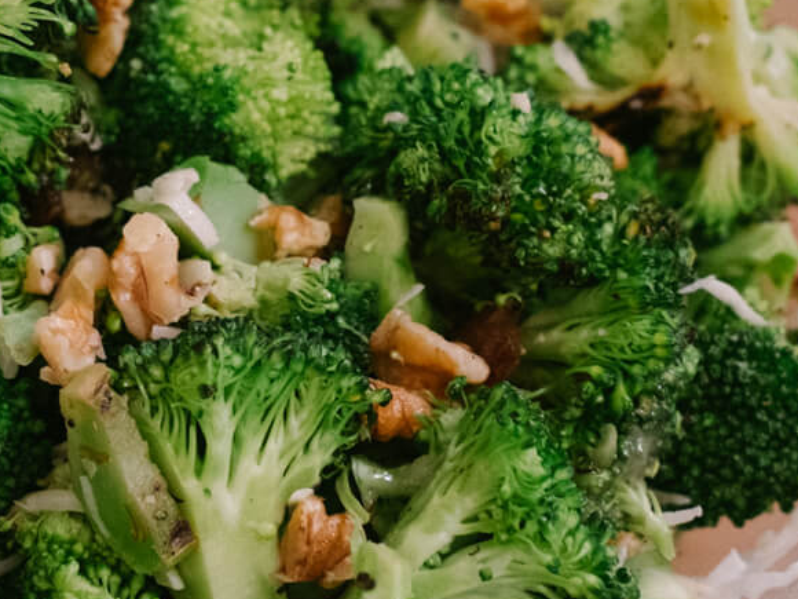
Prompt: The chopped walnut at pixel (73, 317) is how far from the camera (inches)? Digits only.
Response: 8.0

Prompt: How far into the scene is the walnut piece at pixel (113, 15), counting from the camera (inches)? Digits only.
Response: 8.7

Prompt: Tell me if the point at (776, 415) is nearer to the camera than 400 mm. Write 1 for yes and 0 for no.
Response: 1

